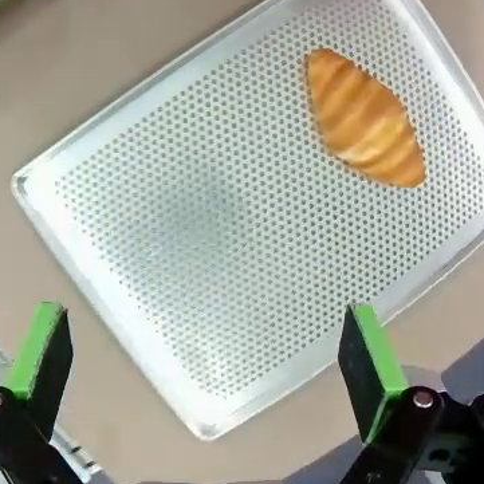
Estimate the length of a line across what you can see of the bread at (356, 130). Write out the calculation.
Actual size ≈ 7.1 cm
Endpoints: (337, 156), (388, 90)
Apparent size = √((388 - 337)² + (156 - 90)²) = 83 px
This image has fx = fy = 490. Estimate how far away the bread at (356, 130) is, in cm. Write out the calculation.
Depth = focal length × actual size / apparent size = 490 × 7.1 / 83 = 41.9 cm
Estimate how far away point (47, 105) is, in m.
0.420
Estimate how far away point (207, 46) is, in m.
0.418
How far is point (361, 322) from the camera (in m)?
0.119
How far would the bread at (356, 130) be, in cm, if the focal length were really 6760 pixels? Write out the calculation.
Depth = focal length × actual size / apparent size = 6760 × 7.1 / 83 = 578.3 cm
